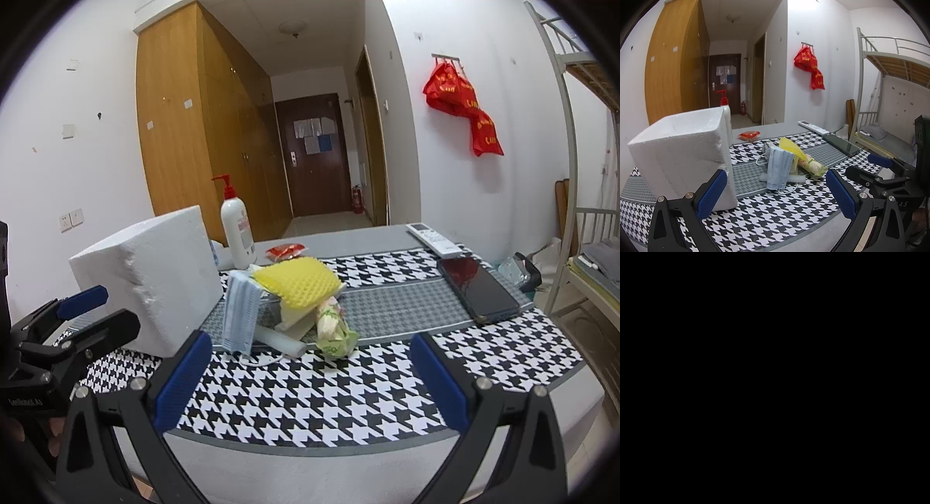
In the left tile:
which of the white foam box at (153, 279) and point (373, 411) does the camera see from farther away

white foam box at (153, 279)

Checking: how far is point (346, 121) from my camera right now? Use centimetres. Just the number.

326.9

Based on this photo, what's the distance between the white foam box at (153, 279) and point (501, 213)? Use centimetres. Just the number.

179.9

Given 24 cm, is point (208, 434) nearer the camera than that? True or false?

True

